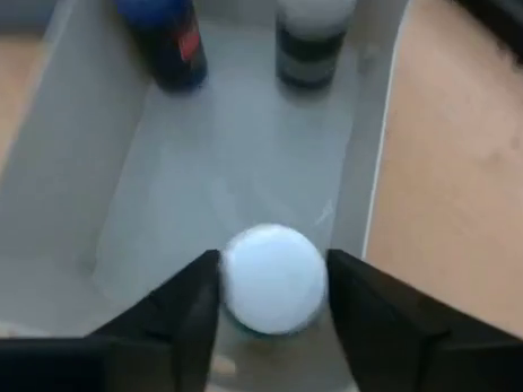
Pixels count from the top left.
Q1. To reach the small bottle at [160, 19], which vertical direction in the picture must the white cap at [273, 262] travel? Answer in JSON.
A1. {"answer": "up"}

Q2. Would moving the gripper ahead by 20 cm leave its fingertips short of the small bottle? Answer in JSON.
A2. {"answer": false}

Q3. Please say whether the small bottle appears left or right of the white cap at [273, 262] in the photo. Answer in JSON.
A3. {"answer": "left"}

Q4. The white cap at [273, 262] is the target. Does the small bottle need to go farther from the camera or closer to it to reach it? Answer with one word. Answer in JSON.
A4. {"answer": "closer"}

